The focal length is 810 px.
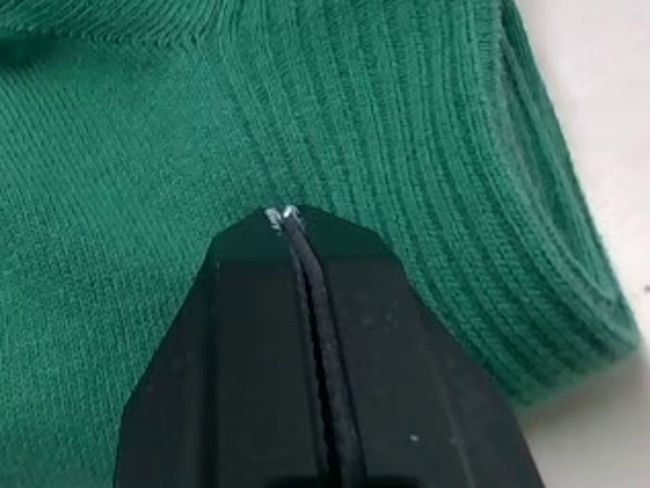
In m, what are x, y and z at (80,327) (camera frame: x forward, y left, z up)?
(0.098, 0.030, -0.010)

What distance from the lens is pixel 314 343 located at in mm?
73

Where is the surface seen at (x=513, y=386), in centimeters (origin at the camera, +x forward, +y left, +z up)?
(9.2, -2.0, -1.5)

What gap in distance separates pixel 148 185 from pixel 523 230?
0.047 metres

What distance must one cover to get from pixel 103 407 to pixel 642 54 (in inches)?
3.70

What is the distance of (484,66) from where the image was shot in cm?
10.0

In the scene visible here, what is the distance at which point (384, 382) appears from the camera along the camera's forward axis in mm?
67

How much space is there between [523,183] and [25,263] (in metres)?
0.062

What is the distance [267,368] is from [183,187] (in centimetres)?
4.3

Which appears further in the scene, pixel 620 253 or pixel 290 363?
pixel 620 253

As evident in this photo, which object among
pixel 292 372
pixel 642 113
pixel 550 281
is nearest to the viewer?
pixel 292 372

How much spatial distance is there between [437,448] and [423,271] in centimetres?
3.2

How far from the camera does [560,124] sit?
122 millimetres

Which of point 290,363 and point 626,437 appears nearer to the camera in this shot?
point 290,363

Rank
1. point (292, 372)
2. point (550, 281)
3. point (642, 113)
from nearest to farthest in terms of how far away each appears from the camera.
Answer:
point (292, 372) < point (550, 281) < point (642, 113)

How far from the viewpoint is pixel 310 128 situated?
10.3 cm

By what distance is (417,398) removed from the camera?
0.067 m

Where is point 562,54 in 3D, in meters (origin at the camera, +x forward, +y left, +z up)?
(0.128, -0.037, 0.030)

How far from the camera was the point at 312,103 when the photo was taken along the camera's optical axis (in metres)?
0.104

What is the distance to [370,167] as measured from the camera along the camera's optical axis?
3.92 inches

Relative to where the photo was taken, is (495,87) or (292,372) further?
(495,87)

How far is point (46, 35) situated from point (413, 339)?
0.237 feet

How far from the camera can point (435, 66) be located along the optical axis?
10.0 cm
